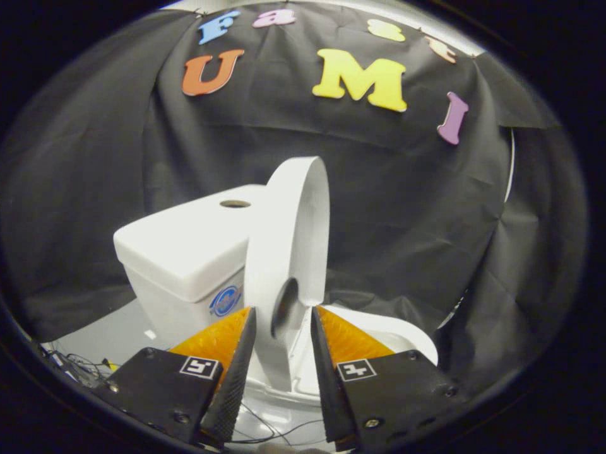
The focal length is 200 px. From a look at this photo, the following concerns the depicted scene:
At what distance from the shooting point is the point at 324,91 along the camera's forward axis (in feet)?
2.091

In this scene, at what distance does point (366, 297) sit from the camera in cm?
104.7

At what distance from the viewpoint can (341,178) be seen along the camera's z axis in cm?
82.2

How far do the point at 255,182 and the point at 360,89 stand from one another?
0.661 metres

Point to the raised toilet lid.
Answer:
(289, 252)

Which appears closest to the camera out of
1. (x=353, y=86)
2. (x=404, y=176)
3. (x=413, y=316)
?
(x=353, y=86)

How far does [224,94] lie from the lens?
2.210 feet

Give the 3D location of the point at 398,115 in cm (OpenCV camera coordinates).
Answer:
(40.3, -52.8, 64.9)

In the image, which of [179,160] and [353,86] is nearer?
[353,86]

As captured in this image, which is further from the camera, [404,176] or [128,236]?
[404,176]

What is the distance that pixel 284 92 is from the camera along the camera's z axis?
66.2cm

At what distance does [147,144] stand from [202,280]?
1.062m

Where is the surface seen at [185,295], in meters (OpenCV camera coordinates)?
(-0.083, 0.056, 0.120)

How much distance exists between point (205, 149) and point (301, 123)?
1.506 feet

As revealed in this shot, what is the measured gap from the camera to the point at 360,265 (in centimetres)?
100.9

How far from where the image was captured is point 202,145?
793 millimetres

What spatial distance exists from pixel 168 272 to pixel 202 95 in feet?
3.322

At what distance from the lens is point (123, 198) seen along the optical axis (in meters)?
0.710
